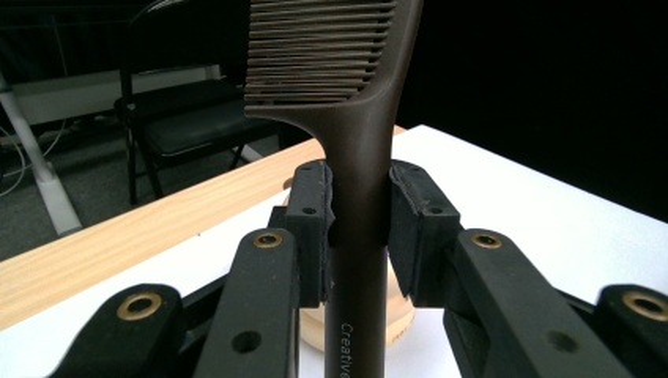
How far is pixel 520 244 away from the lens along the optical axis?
34.8 centimetres

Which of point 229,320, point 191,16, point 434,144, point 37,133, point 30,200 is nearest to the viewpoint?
point 229,320

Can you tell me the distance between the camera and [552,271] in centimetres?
32.1

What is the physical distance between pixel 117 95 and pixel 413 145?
1351mm

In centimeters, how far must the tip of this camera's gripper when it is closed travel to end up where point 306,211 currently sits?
3.7

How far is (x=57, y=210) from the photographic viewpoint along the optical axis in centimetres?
118.2

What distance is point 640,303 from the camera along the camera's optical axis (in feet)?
0.20

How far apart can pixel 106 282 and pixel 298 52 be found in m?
0.27

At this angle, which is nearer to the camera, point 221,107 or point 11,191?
point 221,107

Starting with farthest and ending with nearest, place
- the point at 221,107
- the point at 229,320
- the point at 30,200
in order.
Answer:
the point at 30,200 > the point at 221,107 > the point at 229,320

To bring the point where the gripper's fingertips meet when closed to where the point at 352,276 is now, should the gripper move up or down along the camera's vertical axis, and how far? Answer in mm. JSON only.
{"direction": "down", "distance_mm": 23}

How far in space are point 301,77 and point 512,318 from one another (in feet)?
0.25

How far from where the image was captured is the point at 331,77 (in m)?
0.09

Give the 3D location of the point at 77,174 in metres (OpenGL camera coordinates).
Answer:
(-1.068, 0.064, -1.414)

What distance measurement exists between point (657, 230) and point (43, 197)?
1656mm

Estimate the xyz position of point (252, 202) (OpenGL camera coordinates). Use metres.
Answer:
(-0.095, -0.015, -0.398)

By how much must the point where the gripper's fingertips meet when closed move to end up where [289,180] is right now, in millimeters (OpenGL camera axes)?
(-68, 13, -327)

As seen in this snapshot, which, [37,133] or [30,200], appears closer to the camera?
[30,200]

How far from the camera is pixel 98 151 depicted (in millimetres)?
1562

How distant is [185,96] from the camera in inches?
42.81

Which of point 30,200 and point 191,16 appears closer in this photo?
point 191,16

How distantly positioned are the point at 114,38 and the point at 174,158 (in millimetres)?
970

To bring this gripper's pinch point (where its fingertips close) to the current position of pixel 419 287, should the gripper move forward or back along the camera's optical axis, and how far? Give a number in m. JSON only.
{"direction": "back", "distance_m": 0.031}

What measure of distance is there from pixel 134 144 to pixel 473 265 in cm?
110.8

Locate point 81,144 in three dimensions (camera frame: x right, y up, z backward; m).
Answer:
(-1.195, 0.214, -1.601)

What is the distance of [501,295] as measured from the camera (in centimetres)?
5.7

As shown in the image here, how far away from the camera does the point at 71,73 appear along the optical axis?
4.563 feet
